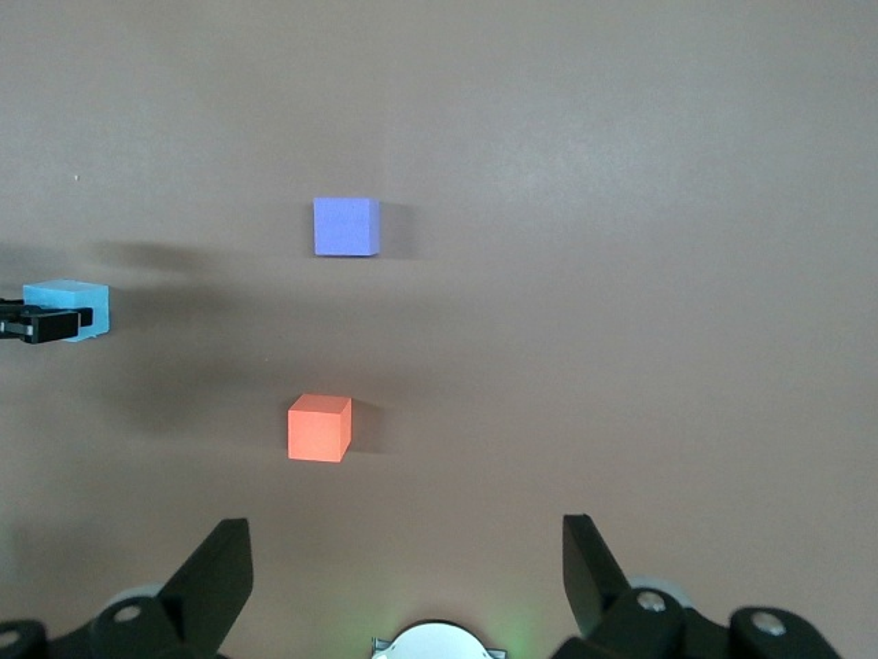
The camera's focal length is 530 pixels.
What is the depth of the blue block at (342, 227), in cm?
55.4
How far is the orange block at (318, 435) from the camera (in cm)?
63.6
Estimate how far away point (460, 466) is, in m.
0.675
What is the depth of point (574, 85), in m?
0.572
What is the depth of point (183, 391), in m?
0.681
